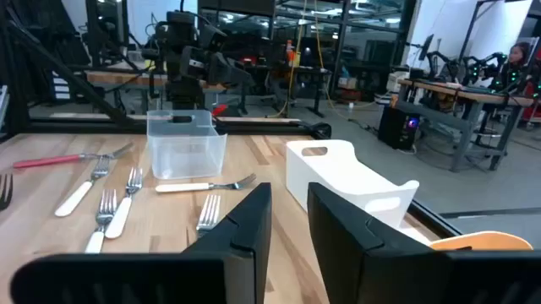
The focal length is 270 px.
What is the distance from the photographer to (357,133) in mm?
3412

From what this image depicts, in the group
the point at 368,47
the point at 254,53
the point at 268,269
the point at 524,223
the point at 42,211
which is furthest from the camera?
the point at 368,47

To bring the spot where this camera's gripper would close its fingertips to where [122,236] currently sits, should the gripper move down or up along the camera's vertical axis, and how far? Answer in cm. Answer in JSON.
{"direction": "down", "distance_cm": 8.1}

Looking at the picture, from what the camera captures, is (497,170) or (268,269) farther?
(497,170)

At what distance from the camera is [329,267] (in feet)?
0.267

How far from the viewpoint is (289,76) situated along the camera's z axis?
1.226 metres

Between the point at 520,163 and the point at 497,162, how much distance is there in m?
0.405

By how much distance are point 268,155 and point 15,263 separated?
15.67 inches

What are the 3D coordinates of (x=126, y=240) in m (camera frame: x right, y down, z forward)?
(-0.159, 0.102, 0.304)

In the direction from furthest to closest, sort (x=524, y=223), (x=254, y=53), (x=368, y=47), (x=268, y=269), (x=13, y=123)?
1. (x=368, y=47)
2. (x=524, y=223)
3. (x=254, y=53)
4. (x=13, y=123)
5. (x=268, y=269)

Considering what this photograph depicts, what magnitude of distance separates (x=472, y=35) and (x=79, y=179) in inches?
157.58

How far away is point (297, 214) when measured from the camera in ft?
1.273

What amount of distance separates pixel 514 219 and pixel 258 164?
2.394 m

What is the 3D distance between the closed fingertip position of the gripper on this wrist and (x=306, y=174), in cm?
31.1

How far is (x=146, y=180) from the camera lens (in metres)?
0.421

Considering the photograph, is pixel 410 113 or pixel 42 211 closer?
pixel 42 211

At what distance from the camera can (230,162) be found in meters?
0.514

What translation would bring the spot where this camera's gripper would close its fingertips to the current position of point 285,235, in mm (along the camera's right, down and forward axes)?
(10, 90, 236)

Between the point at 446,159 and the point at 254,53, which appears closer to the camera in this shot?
the point at 254,53

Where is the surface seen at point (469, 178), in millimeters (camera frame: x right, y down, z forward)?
(1908, 283, 2585)

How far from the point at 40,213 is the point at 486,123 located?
160.54 inches

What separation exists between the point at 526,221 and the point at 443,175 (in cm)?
69.5

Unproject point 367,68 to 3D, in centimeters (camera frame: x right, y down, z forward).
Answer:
(136.7, -111.5, 380.8)

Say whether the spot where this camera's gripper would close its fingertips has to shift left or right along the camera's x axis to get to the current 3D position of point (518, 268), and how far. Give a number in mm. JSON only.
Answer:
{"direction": "right", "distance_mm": 22}

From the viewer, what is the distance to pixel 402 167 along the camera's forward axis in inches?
103.25

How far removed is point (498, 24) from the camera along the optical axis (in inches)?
114.64

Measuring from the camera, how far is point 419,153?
10.022 feet
